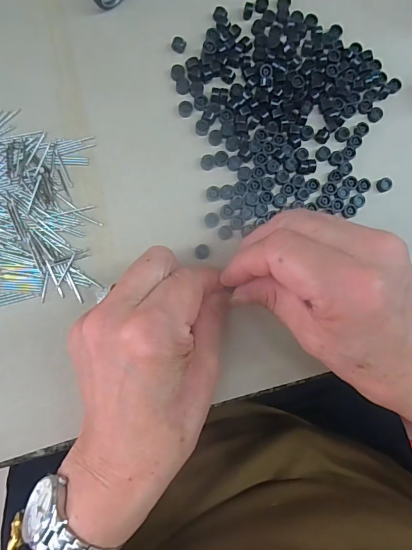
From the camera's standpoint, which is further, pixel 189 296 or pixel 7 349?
pixel 7 349

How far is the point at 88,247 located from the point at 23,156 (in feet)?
0.222

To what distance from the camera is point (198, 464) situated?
0.882 feet

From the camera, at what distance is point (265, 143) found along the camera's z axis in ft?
0.849

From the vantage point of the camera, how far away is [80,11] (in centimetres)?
25.3

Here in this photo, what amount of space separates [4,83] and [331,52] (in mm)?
213

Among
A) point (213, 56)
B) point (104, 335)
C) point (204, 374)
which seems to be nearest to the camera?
point (104, 335)

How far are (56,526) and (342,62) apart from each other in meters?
0.320

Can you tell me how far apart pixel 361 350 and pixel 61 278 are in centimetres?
16.9

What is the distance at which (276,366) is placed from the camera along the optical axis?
0.251 m

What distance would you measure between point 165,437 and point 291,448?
126 mm

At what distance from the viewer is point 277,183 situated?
0.851 feet

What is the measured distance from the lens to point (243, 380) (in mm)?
249

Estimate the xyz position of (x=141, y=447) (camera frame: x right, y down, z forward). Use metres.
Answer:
(-0.030, 0.080, 0.183)

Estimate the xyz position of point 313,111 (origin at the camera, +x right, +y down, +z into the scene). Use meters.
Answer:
(0.072, -0.109, 0.266)

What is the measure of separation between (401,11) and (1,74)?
0.914 feet

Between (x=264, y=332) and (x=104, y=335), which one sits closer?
(x=104, y=335)

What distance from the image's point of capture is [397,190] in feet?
0.885

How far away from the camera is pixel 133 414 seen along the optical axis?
0.180m

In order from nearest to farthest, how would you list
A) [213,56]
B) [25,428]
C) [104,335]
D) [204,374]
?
[104,335] < [204,374] < [25,428] < [213,56]

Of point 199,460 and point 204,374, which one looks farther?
point 199,460

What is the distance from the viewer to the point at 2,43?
248 mm

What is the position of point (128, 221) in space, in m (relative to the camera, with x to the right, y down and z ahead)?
(-0.049, -0.034, 0.248)
